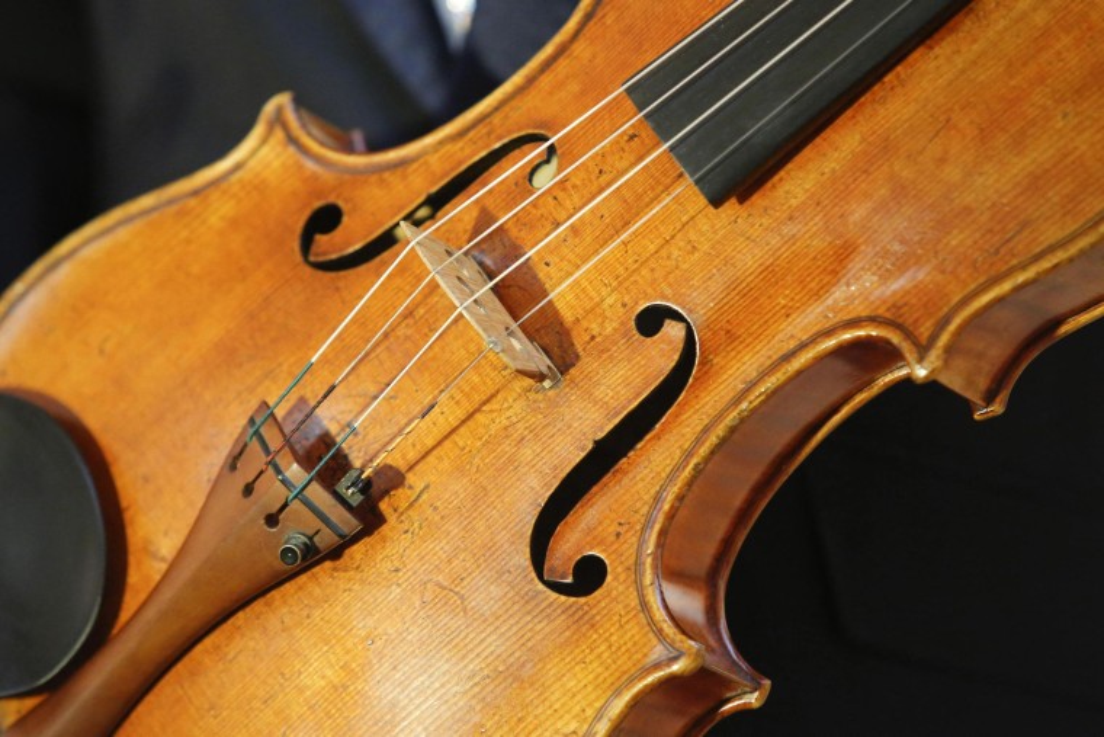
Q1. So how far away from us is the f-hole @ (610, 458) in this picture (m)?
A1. The depth is 0.362 meters.

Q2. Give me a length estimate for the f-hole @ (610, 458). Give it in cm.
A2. I'd say 7.2 centimeters.

